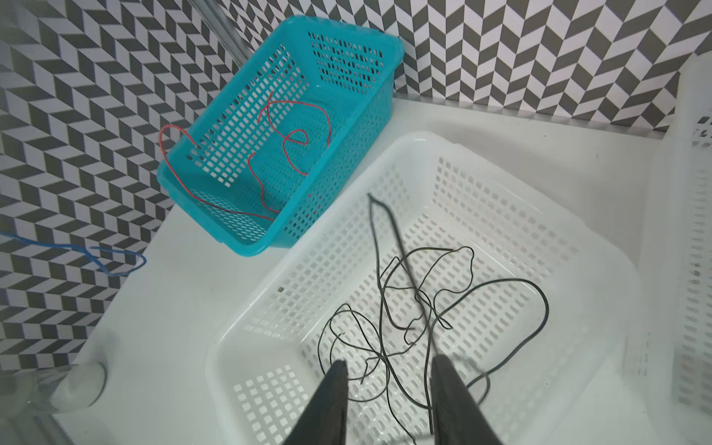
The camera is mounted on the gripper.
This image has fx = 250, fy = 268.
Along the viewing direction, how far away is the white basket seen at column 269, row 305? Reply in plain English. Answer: Estimated at 0.281 m.
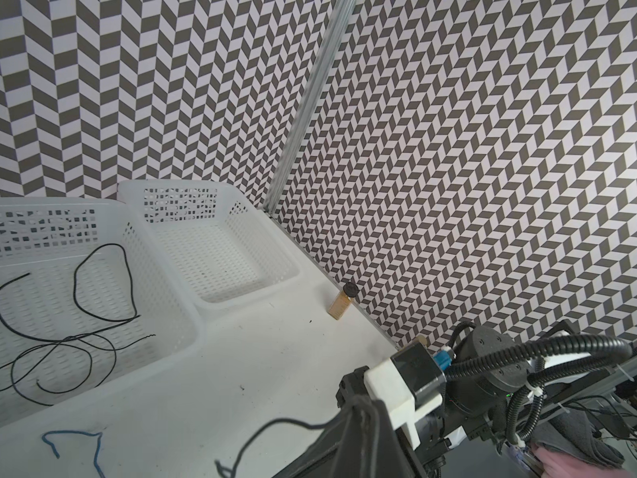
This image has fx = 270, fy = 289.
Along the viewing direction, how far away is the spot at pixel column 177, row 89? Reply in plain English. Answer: Estimated at 0.597 m.
